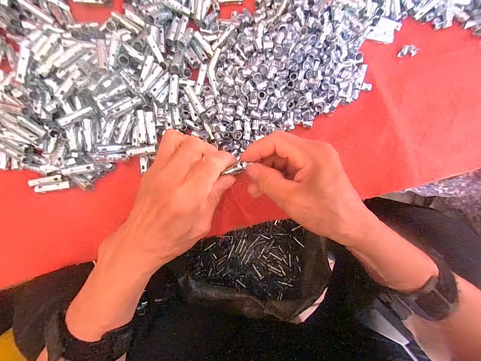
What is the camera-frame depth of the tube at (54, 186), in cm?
25.2
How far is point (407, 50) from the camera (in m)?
0.299
